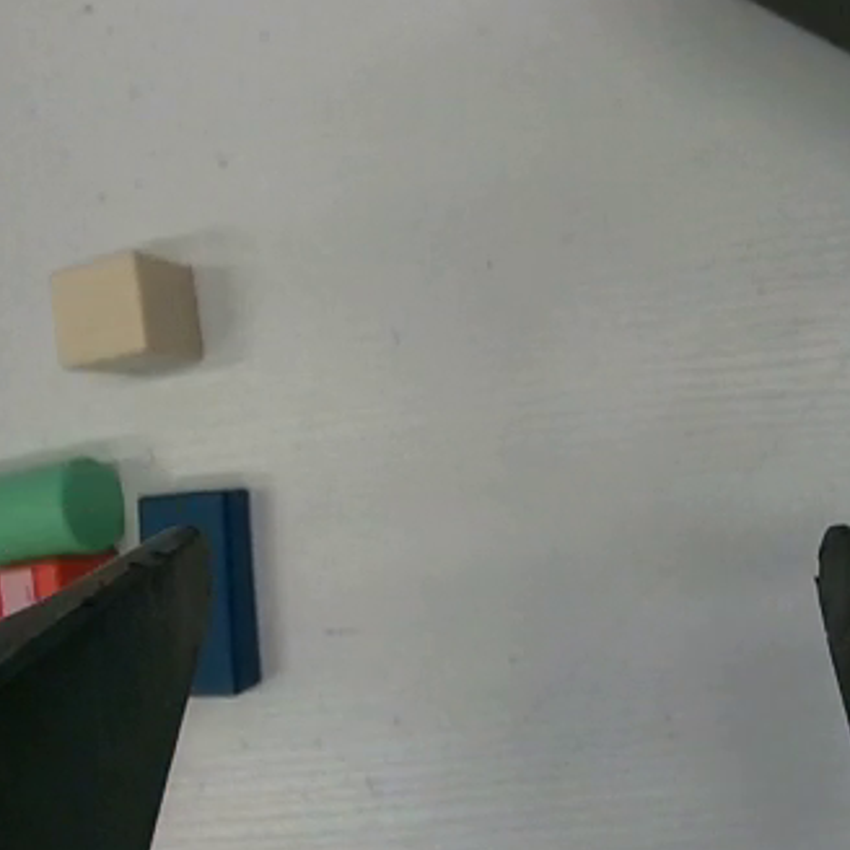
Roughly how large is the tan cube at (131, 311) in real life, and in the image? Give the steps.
Physical size ≈ 3.9 cm
Opposite edges: (56, 321), (195, 304)
Apparent size = √((195 - 56)² + (321 - 304)²) = 140 px
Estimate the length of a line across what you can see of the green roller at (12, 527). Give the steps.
Physical size ≈ 2.6 cm
Opposite edges: (3, 473), (18, 560)
Apparent size = √((18 - 3)² + (560 - 473)²) = 88 px
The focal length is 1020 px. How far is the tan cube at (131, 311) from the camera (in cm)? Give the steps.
Distance = focal length · physical size / apparent size = 1020 · 3.9 / 140 = 28.4 cm
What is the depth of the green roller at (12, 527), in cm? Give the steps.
Distance = focal length · physical size / apparent size = 1020 · 2.6 / 88 = 30.1 cm
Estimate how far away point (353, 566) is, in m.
0.294
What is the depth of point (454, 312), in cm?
29.1
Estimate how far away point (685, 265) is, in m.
0.275
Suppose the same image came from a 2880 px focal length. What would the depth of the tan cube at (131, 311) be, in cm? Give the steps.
Distance = focal length · physical size / apparent size = 2880 · 3.9 / 140 = 80.2 cm
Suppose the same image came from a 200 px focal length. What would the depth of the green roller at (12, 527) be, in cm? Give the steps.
Distance = focal length · physical size / apparent size = 200 · 2.6 / 88 = 5.9 cm
